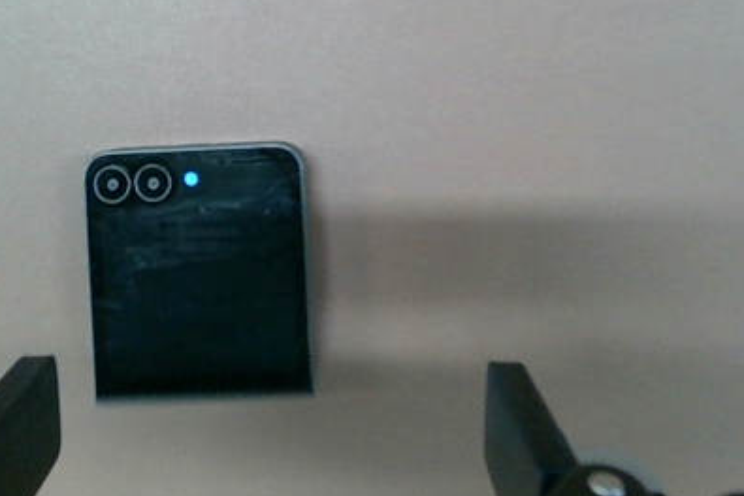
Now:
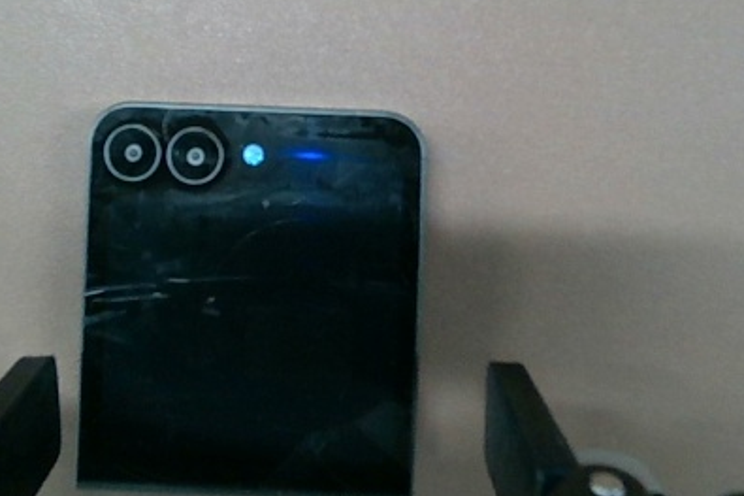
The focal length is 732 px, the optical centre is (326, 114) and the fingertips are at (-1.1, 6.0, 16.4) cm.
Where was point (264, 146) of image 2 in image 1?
[198, 172]
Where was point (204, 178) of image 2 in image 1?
[160, 197]
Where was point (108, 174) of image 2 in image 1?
[97, 199]
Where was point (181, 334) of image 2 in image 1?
[155, 300]
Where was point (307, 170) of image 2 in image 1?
[227, 186]
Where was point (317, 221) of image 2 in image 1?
[236, 219]
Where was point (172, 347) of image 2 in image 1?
[150, 309]
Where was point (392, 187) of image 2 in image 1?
[283, 192]
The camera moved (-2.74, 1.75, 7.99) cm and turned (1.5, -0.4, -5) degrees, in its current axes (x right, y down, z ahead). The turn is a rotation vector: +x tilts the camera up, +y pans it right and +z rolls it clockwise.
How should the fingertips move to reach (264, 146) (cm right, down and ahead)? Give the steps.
In image 1: (198, 172)
Lens distortion: small
With the camera's turn undone = (198, 172) rotated by (-1.5, 0.4, 5) degrees = (198, 180)
Disparity in x = 198 - 264 = -66 px
Pixels from centre = 198 - 326 = -128 px
Depth = (focal length * move right - pixels from centre * move ahead) / disparity = (732 * (-2.74) - (-128) * 7.99) / (-66) = (-2005.68 - (-1022.72)) / (-66) = -982.96 / (-66) = 14.9 cm
Right of the camera = (x - centre x) * depth / focal length = (264 - 326) * 14.9 / 732 = -1.3 cm
Down from the camera = (y - centre y) * depth / focal length = (146 - 114) * 14.9 / 732 = 0.7 cm
Offset = (right, down, depth) - fingertips = (-1.3, 0.7, 14.9) - (-1.1, 6.0, 16.4) = (-0.2, -5.3, -1.5) cm
Between the fingers? no
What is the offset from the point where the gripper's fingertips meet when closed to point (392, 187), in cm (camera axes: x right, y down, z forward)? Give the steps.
In image 1: (283, 192)
Lens distortion: small
With the camera's turn undone = (283, 192) rotated by (-1.5, 0.4, 5) degrees = (281, 208)
Disparity in x = 281 - 392 = -111 px
Pixels from centre = 281 - 326 = -45 px
Depth = (focal length * move right - pixels from centre * move ahead) / disparity = (732 * (-2.74) - (-45) * 7.99) / (-111) = (-2005.68 - (-359.55)) / (-111) = -1646.13 / (-111) = 14.8 cm
Right of the camera = (x - centre x) * depth / focal length = (392 - 326) * 14.8 / 732 = 1.3 cm
Down from the camera = (y - centre y) * depth / focal length = (187 - 114) * 14.8 / 732 = 1.5 cm
Offset = (right, down, depth) - fingertips = (1.3, 1.5, 14.8) - (-1.1, 6.0, 16.4) = (2.4, -4.5, -1.6) cm
Between the fingers? no
